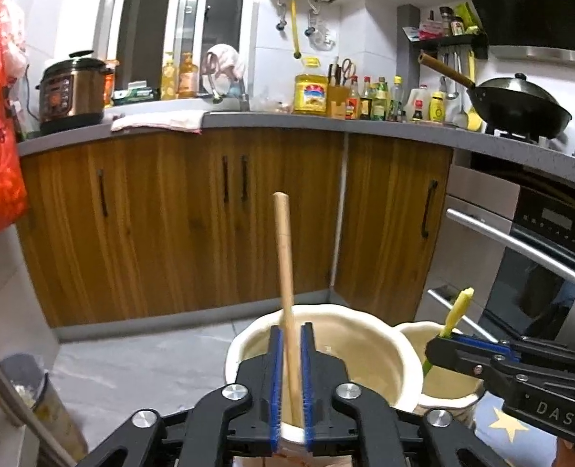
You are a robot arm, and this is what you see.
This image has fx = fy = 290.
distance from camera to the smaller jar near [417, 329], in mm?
Somewhere near 188 millimetres.

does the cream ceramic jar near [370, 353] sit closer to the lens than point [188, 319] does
yes

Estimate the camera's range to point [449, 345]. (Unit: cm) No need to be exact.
Approximately 15 centimetres.

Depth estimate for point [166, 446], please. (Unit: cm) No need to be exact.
The depth is 6 centimetres.

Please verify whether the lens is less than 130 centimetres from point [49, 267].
yes

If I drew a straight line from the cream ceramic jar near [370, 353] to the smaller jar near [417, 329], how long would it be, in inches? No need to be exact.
The distance is about 3 inches.

